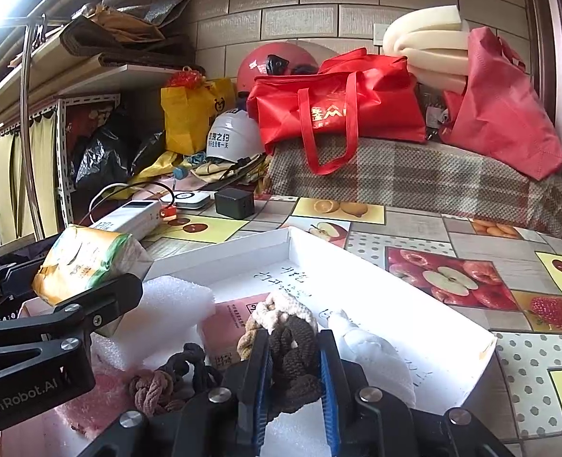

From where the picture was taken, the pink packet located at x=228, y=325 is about 19.5 centimeters away.
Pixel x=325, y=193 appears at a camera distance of 68.5 centimeters.
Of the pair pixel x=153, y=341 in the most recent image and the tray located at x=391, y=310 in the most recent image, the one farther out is the tray located at x=391, y=310 in the most recent image.
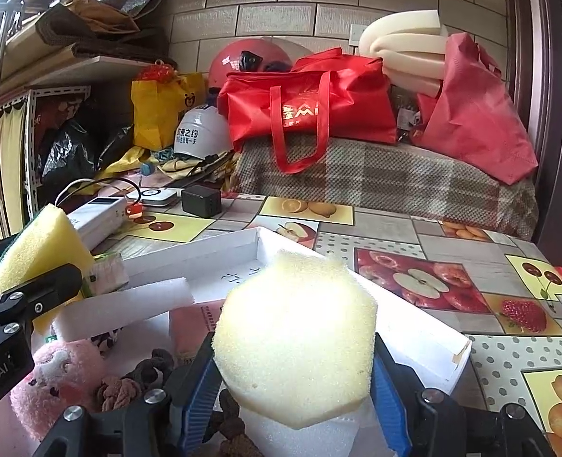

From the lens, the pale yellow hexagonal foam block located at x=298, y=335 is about 10.1 centimeters away.
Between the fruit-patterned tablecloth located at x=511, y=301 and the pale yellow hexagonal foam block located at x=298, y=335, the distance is 33.6 centimeters.
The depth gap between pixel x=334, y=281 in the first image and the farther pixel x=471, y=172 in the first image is 24.9 centimeters.
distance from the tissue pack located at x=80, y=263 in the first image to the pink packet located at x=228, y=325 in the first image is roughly 10.8 centimeters
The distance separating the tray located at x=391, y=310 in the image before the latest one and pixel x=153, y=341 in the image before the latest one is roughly 18.2 centimeters.
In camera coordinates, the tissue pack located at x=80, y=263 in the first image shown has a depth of 13.2 centimeters.
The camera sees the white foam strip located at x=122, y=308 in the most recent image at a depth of 15.4 centimeters.
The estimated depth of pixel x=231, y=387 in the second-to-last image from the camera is 8.1 centimeters.
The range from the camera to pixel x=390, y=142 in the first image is 59.8 centimeters.
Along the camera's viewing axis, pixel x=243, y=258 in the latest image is 32.5 centimeters out.
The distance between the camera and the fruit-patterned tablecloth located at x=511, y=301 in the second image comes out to 27.9 centimeters.
